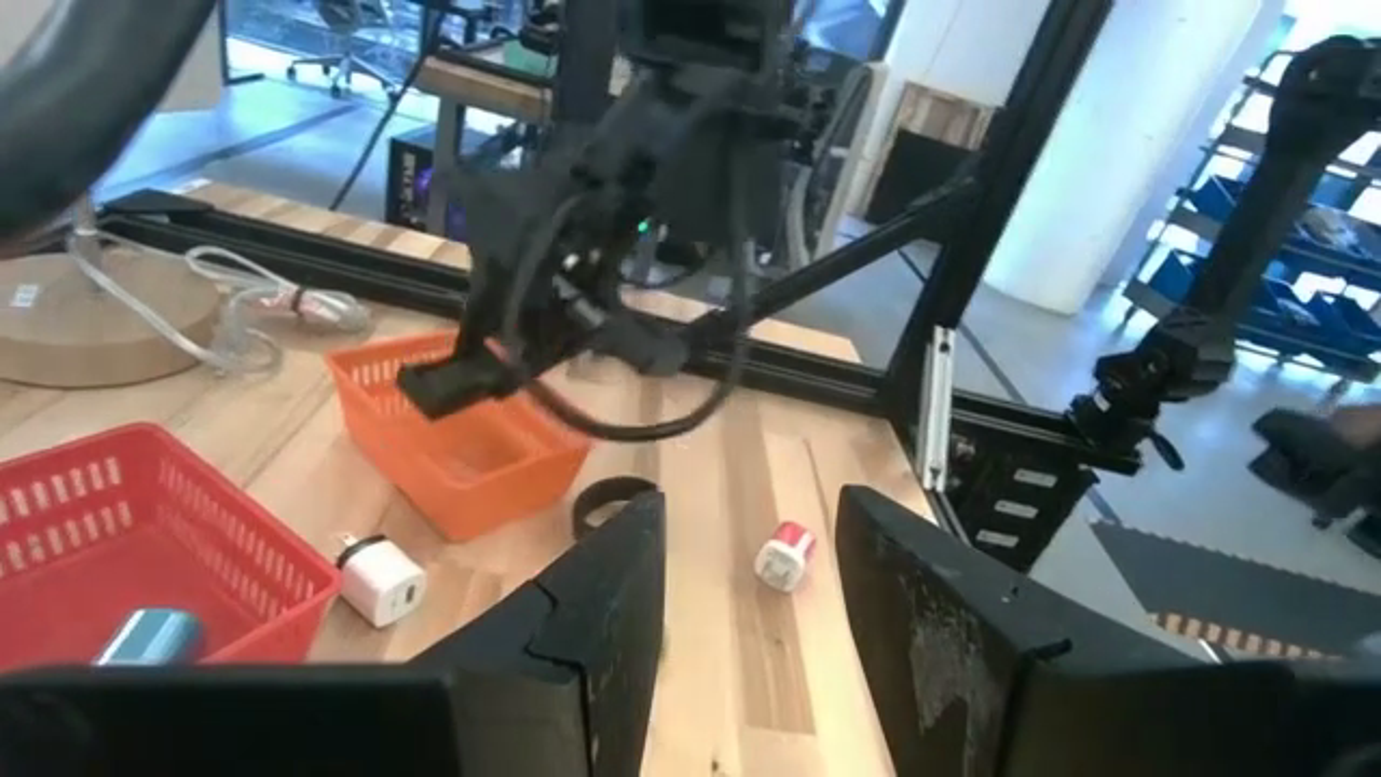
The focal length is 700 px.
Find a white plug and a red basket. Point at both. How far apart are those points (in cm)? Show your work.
White plug: pixel (380, 575), depth ≈ 34.0 cm
Red basket: pixel (132, 529), depth ≈ 35.2 cm
Offset across the image ≈ 13.4 cm
Depth offset = 35.2 - 34.0 = 1.2 cm
Total distance = √(offset across the image² + depth offset²) = √(13.4² + 1.2²) = 13.5 cm
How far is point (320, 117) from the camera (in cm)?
378.1
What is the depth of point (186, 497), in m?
0.341
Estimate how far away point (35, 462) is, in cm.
31.3
